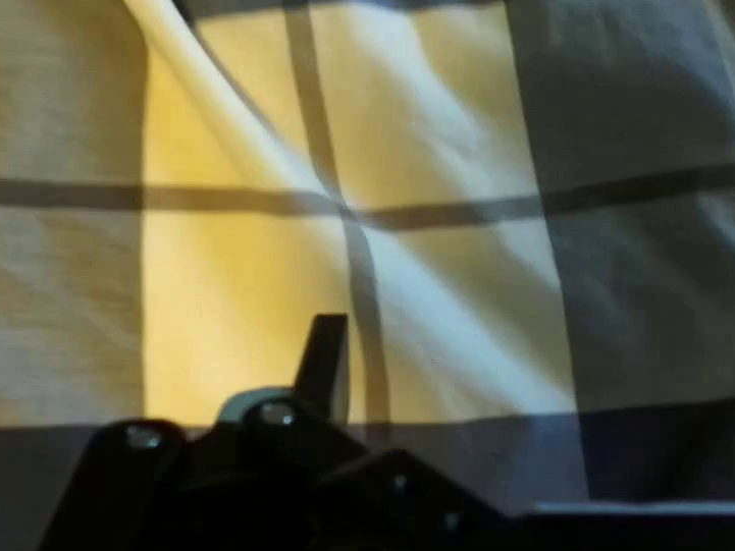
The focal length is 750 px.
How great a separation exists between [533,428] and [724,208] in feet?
0.33

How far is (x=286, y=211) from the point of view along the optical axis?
0.26m

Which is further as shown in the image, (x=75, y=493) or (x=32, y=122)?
(x=32, y=122)

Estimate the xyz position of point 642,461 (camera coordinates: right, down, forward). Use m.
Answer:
(0.095, 0.064, 0.254)

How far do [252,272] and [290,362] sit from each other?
0.109ft

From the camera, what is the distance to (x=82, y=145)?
0.26 meters

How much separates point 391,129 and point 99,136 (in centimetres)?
10.0

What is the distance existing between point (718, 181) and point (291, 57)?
6.12 inches

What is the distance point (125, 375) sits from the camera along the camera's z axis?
0.25m

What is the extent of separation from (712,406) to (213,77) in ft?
0.67

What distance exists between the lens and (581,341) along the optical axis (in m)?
0.26

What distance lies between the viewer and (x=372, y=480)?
3.65 inches

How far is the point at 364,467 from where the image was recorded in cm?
9.5

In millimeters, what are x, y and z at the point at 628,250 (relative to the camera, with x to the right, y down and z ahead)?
(91, -9, 257)

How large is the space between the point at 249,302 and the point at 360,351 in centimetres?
4.1

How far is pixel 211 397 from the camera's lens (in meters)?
0.26

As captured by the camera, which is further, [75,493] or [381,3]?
[381,3]

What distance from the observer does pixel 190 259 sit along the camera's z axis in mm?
258

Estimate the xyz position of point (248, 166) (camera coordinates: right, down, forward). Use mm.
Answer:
(-41, -37, 258)

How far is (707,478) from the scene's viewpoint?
0.25 meters
